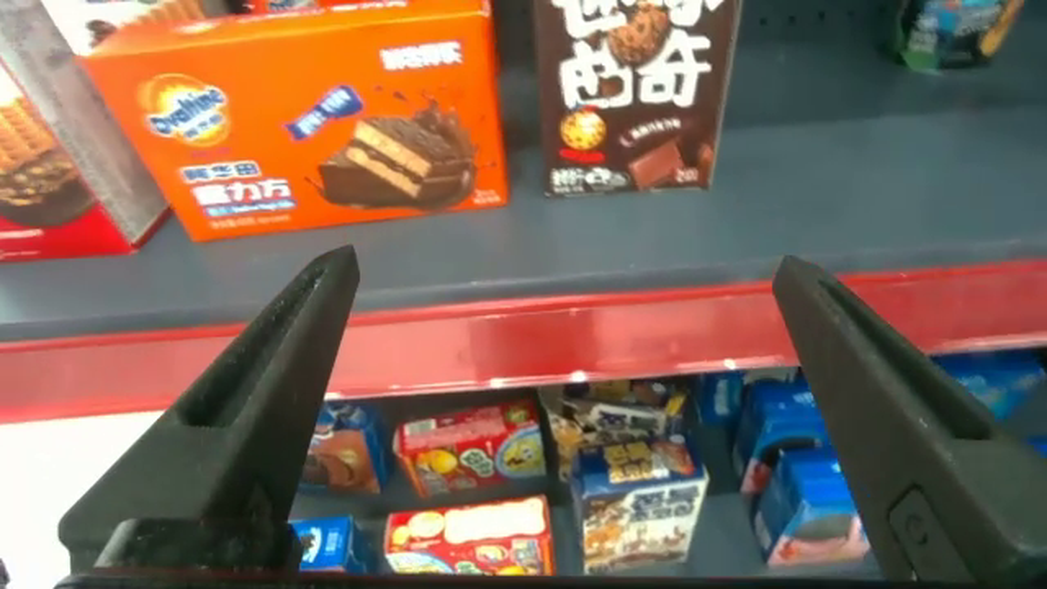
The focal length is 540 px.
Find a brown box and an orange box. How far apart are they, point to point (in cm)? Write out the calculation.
Brown box: at (633, 54), depth ~ 23.2 cm
Orange box: at (306, 116), depth ~ 23.8 cm
Offset across the image ~ 14.8 cm
Depth offset = 23.8 - 23.2 = 0.6 cm
Straight-line distance = sqrt(offset across the image**2 + depth offset**2) = sqrt(14.8**2 + 0.6**2) = 14.8 cm
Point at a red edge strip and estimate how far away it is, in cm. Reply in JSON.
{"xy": [493, 344], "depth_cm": 23.4}
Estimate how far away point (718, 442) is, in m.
0.586
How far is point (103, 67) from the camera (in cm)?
21.9
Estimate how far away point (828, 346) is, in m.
0.103
